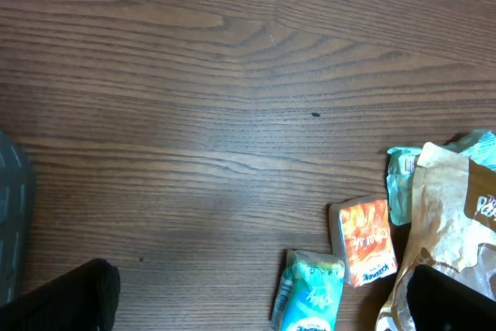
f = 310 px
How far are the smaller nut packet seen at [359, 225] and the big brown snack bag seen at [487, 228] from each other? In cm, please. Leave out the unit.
10.5

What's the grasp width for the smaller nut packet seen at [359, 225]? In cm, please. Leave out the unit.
5.6

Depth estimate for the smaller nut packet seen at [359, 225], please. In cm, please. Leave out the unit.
27.7

